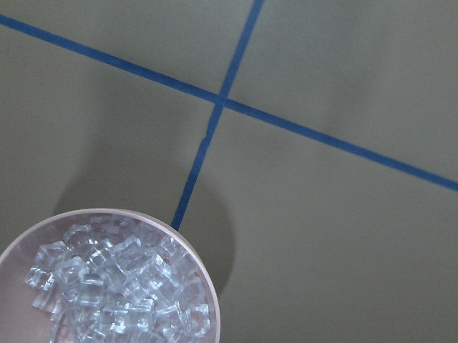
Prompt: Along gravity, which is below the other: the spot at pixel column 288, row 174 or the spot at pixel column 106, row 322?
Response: the spot at pixel column 288, row 174

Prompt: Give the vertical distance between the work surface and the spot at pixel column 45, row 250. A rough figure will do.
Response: roughly 2 inches

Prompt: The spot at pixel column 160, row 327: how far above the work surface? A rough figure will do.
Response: roughly 2 inches

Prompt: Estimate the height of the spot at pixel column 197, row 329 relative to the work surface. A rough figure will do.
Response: roughly 2 inches

